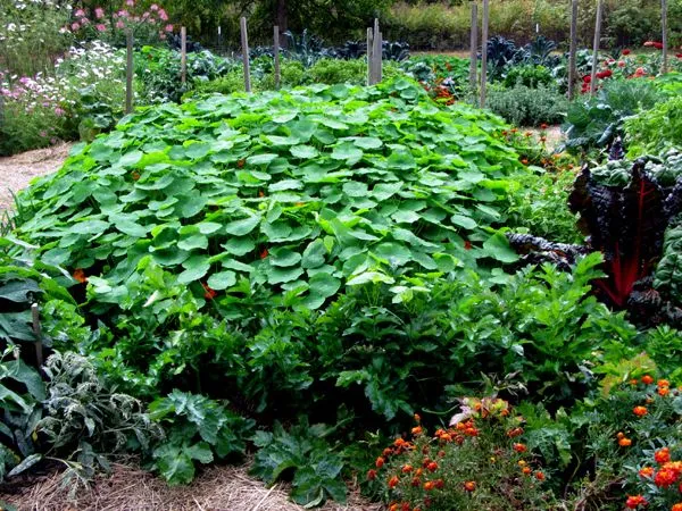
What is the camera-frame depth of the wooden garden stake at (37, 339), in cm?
266.6
